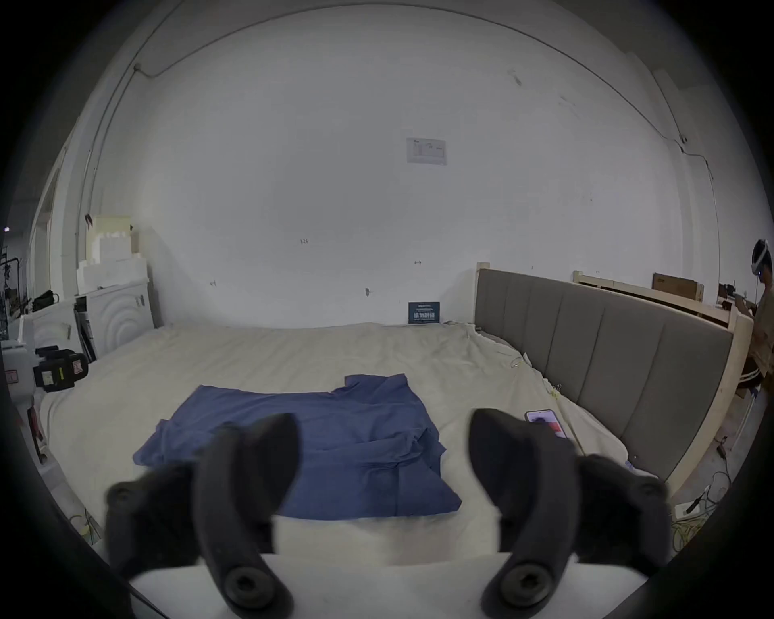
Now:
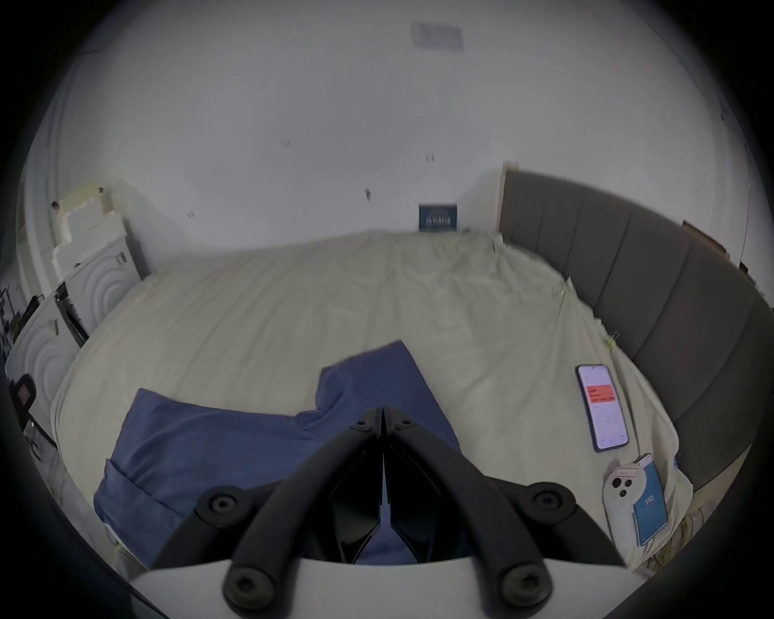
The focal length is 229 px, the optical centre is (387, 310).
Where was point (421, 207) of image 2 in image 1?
[410, 304]
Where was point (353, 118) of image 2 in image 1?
[359, 227]
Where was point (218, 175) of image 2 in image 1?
[243, 256]
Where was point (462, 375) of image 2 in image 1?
[435, 421]
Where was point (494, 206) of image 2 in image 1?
[471, 301]
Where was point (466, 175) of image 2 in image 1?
[447, 277]
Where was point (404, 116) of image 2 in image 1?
[398, 228]
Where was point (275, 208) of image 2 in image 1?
[289, 295]
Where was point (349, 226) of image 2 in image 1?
[350, 318]
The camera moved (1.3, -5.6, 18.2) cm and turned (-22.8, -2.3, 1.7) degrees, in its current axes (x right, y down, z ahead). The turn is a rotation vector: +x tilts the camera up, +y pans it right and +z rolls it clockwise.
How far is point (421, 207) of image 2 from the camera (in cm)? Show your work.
In image 1: (410, 304)
Lens distortion: small
Without the rotation = (410, 304) rotated by (22.8, 2.3, -1.7) degrees = (420, 205)
Parallax in y = 205 − 207 = -2 px, too small to triangulate
Estimated depth ≈ 94.4 cm
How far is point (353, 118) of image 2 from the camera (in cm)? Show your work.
In image 1: (359, 227)
Lens distortion: too large to triangulate
Estimated depth ≈ 71.0 cm
